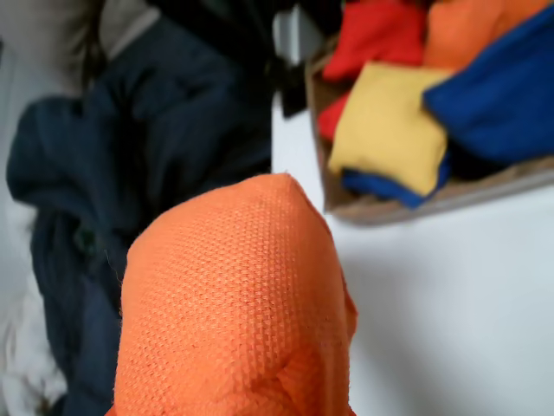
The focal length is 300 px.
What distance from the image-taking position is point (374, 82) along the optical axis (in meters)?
0.191

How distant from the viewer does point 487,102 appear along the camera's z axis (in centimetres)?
15.0

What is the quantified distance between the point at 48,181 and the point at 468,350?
66.7cm

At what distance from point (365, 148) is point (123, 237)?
0.443 m

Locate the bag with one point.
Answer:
[234,303]

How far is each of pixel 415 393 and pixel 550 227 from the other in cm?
15.9

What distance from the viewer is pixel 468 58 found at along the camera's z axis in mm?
169

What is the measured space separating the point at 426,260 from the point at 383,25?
0.585ft

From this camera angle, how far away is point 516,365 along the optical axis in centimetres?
20.3

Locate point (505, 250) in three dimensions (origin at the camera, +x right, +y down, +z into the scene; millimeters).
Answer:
(169, 28, 220)

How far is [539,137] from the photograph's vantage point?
14.9 cm

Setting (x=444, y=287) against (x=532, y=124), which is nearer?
(x=532, y=124)

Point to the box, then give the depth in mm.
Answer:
(433,201), 190 mm

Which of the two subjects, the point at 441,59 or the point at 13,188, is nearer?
the point at 441,59

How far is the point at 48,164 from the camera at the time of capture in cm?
52.6

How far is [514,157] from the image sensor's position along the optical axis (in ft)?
0.526

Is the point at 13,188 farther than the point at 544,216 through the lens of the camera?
Yes

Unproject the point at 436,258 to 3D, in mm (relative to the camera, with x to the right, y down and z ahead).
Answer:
(130, 38, 244)

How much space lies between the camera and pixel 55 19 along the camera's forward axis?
2.232ft
